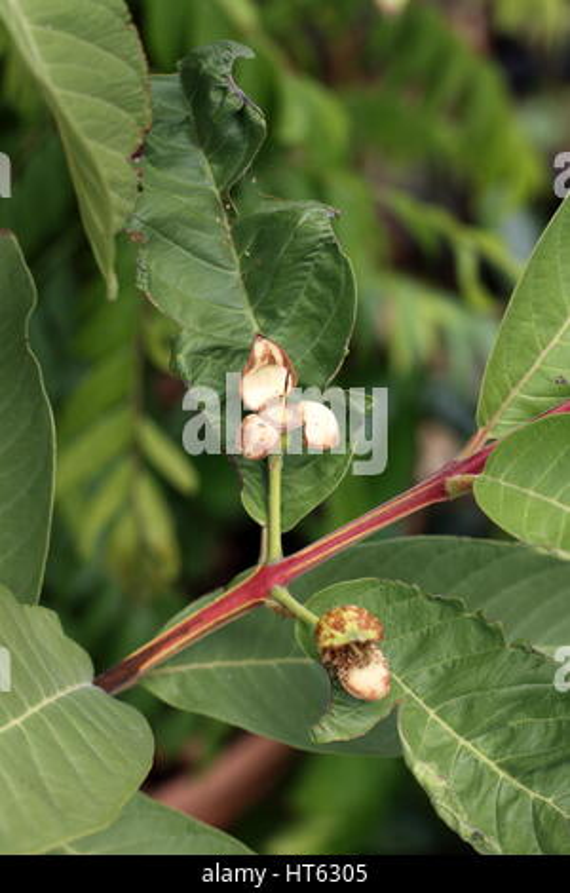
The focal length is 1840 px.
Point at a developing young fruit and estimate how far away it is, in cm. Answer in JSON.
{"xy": [354, 650], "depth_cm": 35.2}
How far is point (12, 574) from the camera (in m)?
0.398
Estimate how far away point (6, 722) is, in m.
0.344
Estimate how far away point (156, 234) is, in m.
0.374
